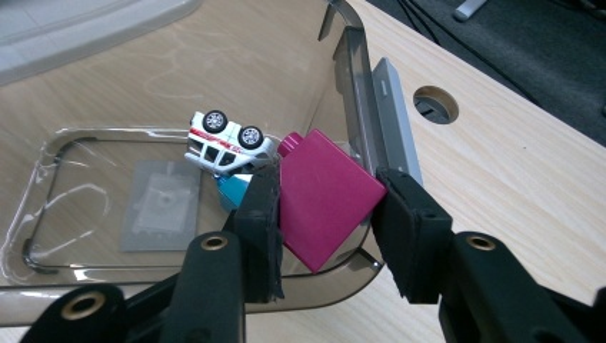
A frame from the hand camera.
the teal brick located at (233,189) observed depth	210 mm.
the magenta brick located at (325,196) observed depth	88 mm.
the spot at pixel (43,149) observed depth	239 mm.
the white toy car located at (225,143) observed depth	214 mm.
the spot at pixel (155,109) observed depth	269 mm.
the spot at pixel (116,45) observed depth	294 mm.
